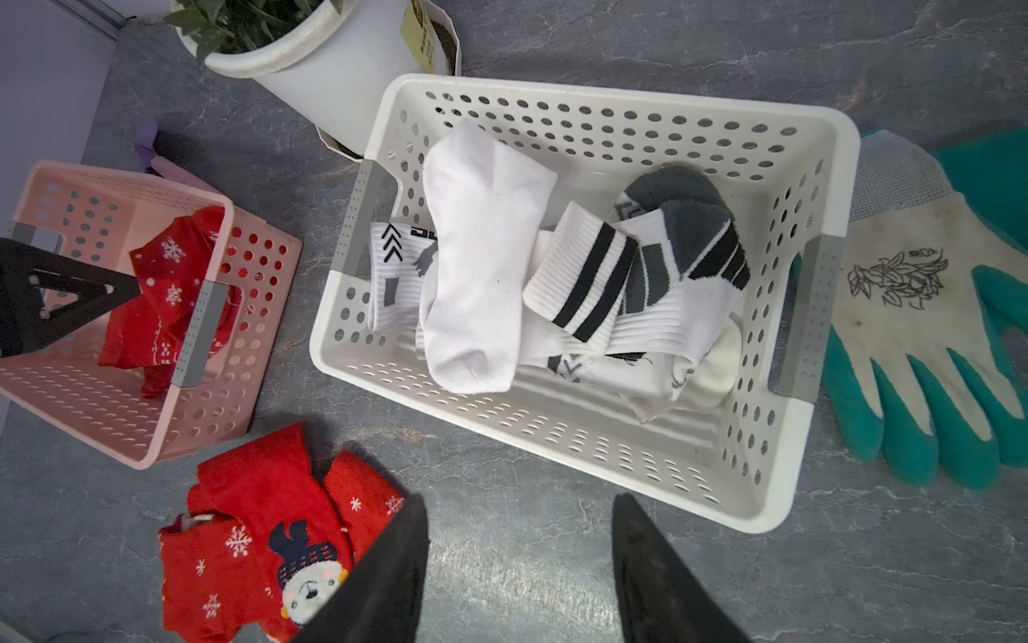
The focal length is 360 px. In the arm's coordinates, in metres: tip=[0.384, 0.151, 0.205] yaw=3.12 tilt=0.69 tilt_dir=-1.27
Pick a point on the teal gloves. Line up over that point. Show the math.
Teal gloves: pixel (917, 311)
Where the gripper would land: (567, 447)
Error right in the image: about 0.203 m
Error up in the image: about 0.074 m
Image right, in the arm's axes = (cos(yaw), sin(yaw)) = (cos(3.12), sin(3.12)) = (-1.000, 0.022)
Image up, in the arm's axes = (-sin(yaw), cos(yaw)) = (-0.022, -1.000)
Move = error right * image right + error up * image up = 0.203 * (-1.000, 0.022) + 0.074 * (-0.022, -1.000) = (-0.205, -0.070) m
Goal = tip + move = (0.384, 0.151) + (-0.205, -0.070) = (0.179, 0.081) m
Length of the move = sqrt((-0.205)^2 + (-0.070)^2) = 0.217 m
Lined up to begin with (within 0.02 m)? 0.217 >= 0.02, so no
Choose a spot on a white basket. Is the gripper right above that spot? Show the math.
White basket: pixel (612, 462)
Where the gripper would land: (567, 447)
Error right in the image: about 0.024 m
Error up in the image: about -0.006 m
Image right, in the arm's axes = (cos(yaw), sin(yaw)) = (cos(3.12), sin(3.12)) = (-1.000, 0.022)
Image up, in the arm's axes = (-sin(yaw), cos(yaw)) = (-0.022, -1.000)
Move = error right * image right + error up * image up = 0.024 * (-1.000, 0.022) + (-0.006) * (-0.022, -1.000) = (-0.024, 0.007) m
Goal = tip + move = (0.384, 0.151) + (-0.024, 0.007) = (0.360, 0.158) m
Length of the move = sqrt((-0.024)^2 + 0.007^2) = 0.025 m
Lined up (within 0.02 m)? 0.025 >= 0.02, so no
